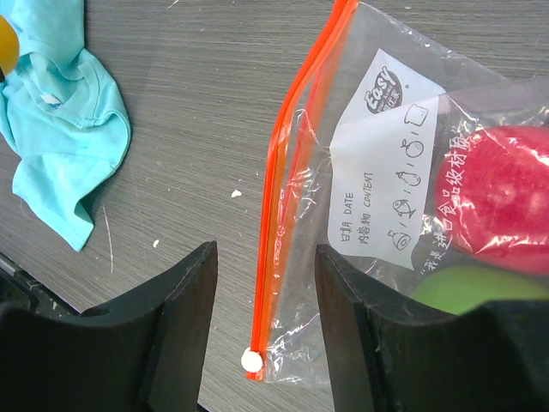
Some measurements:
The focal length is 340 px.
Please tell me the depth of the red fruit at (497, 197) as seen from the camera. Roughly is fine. 15 centimeters.
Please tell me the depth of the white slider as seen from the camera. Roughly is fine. 24 centimeters.
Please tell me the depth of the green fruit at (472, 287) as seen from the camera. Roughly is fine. 18 centimeters.
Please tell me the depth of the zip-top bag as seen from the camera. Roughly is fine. 18 centimeters.
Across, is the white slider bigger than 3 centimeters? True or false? False.
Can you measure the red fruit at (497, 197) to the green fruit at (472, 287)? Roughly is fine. 5 centimeters.
